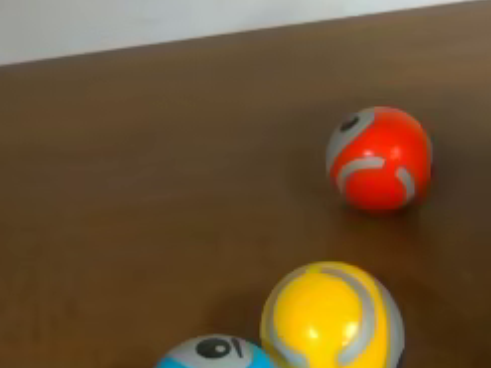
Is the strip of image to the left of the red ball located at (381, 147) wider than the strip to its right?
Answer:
yes
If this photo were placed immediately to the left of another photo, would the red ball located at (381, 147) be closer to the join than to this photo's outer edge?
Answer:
yes
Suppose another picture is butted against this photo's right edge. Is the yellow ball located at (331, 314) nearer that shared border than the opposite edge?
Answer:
yes
